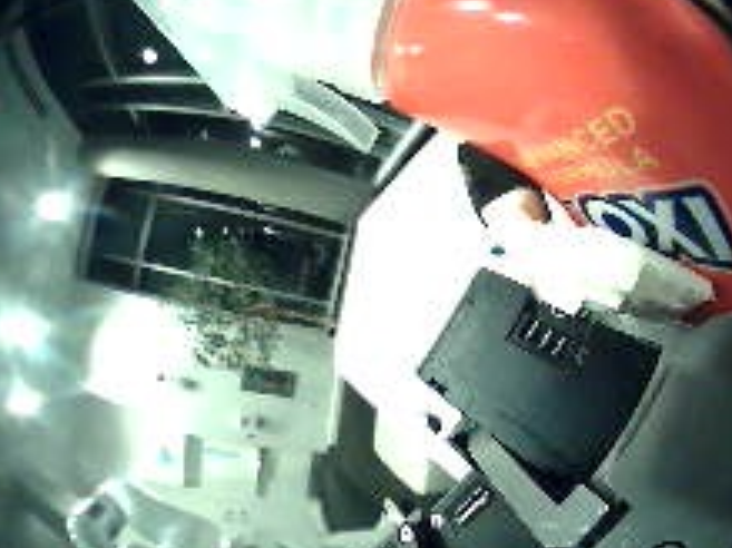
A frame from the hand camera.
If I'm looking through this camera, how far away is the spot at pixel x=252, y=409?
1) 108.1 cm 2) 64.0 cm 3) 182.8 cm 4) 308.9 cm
4

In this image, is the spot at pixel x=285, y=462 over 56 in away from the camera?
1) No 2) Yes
2

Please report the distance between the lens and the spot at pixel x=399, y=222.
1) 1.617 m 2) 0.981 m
2

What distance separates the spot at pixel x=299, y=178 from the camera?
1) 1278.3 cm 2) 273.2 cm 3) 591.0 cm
2

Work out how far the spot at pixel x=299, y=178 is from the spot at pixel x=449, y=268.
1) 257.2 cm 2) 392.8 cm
1

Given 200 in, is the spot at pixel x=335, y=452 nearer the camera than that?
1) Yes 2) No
1

